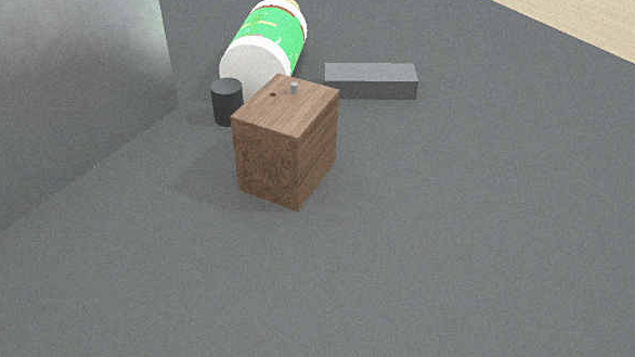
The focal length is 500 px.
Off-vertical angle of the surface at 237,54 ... 0 degrees
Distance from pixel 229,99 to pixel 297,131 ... 0.114m
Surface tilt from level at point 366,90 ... 90 degrees
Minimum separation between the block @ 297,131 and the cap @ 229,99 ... 0.043m
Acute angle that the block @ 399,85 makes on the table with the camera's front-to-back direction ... 89 degrees
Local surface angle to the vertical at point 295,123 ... 90 degrees
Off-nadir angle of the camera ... 48 degrees
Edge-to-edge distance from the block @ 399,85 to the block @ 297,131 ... 0.073m
